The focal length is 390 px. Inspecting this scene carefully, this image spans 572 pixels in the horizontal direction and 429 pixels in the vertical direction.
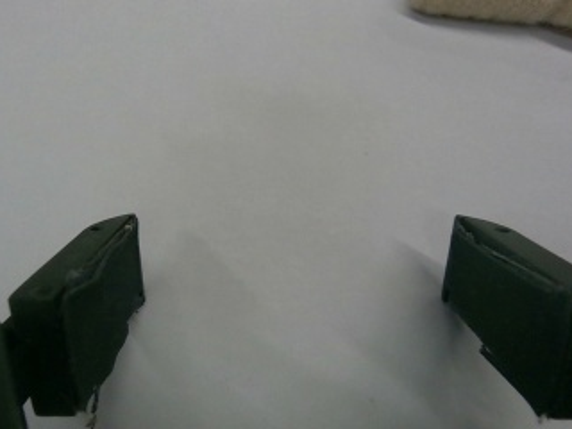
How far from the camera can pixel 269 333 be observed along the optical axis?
0.099 m

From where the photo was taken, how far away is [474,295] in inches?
3.24

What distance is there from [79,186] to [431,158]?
113 millimetres

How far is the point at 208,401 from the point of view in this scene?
0.296ft

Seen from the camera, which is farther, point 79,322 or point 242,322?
point 242,322

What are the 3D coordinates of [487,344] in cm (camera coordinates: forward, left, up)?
(8.0, -4.0, -2.6)

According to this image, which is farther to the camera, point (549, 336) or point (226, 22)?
point (226, 22)

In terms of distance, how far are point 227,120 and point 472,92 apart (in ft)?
0.296

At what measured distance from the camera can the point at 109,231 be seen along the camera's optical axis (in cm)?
7.7

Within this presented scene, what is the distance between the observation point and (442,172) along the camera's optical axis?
12.7 centimetres

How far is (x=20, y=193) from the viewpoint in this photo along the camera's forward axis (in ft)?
0.372

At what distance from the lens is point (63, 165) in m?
0.119

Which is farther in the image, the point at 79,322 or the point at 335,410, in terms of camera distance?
the point at 335,410

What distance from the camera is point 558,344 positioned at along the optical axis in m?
0.063

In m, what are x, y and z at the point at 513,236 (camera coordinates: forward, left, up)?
(0.082, -0.046, -0.005)

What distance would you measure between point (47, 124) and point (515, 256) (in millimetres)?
140

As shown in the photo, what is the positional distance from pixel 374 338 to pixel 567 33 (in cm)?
15.5

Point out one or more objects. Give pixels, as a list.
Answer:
- glove (528, 13)
